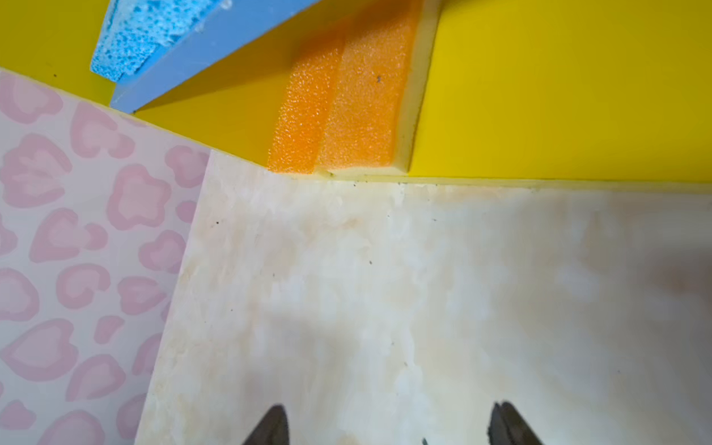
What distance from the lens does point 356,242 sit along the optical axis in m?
0.263

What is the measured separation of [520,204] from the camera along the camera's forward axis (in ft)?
0.578

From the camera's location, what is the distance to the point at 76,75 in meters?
0.249

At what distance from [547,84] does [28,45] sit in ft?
0.945

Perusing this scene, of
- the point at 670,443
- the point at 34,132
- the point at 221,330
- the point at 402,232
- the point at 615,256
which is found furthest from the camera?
the point at 34,132

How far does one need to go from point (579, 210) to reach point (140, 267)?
601 millimetres

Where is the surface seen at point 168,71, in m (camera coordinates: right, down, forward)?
(-0.073, -0.056, 0.156)

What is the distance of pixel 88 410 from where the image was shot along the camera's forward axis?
22.01 inches

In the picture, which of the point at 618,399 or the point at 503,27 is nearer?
the point at 618,399

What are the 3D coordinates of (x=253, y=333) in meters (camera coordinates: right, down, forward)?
(-0.087, 0.089, 0.344)

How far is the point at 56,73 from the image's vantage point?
0.799ft

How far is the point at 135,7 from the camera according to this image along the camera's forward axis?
4.55 inches

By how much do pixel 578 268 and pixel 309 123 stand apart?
0.202 meters

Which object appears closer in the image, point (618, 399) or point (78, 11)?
point (618, 399)

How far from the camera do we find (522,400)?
0.515 feet

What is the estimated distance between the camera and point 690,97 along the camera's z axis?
122 millimetres

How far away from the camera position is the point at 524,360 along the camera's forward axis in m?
0.160

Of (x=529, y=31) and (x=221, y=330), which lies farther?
(x=221, y=330)

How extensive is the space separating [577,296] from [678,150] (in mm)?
62

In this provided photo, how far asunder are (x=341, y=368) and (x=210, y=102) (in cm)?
20.7

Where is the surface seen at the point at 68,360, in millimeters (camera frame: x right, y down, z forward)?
(-377, 170, 545)

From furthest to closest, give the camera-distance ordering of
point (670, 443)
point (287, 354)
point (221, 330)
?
point (221, 330) → point (287, 354) → point (670, 443)

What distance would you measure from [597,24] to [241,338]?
1.113ft
